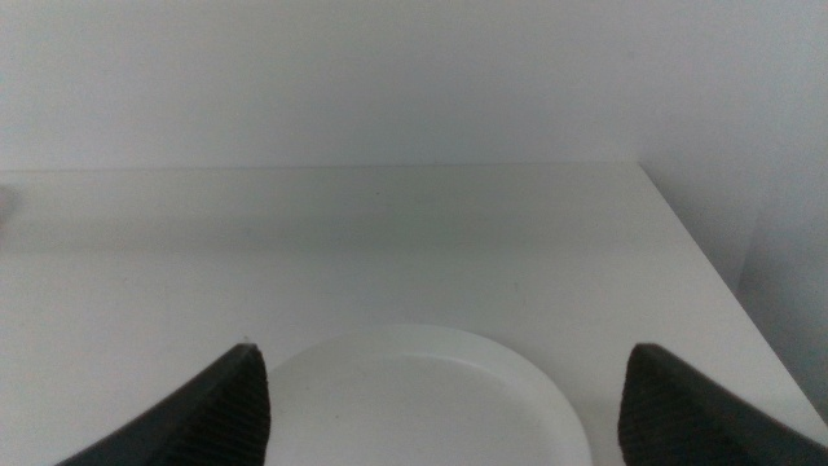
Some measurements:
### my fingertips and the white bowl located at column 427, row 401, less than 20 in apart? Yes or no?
Yes.

